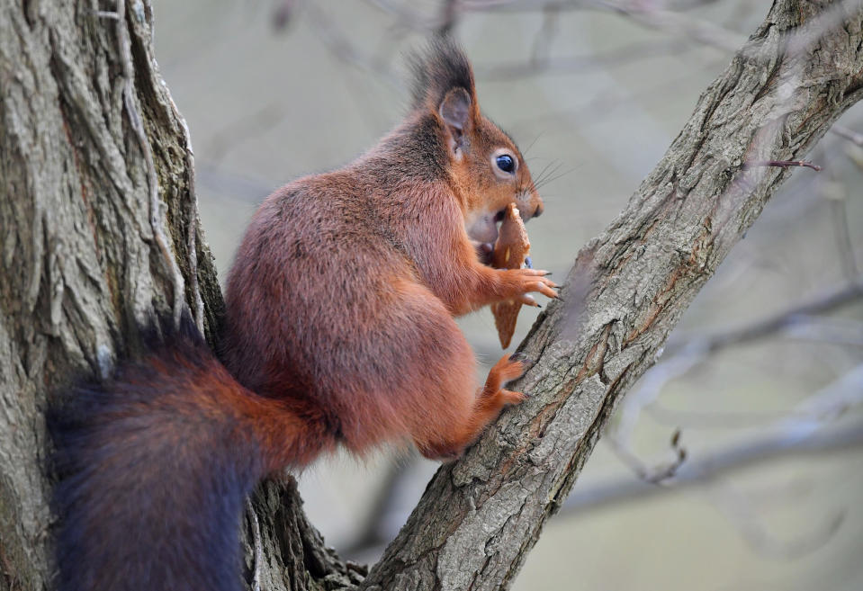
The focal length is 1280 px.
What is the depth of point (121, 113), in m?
0.44
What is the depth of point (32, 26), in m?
0.41
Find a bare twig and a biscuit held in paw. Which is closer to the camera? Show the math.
Bare twig: pixel (782, 164), depth: about 49.7 cm
Biscuit held in paw: pixel (509, 259), depth: about 61.3 cm
Comparison: 49.7 < 61.3
Closer to the camera: bare twig
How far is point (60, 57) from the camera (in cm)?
41.6
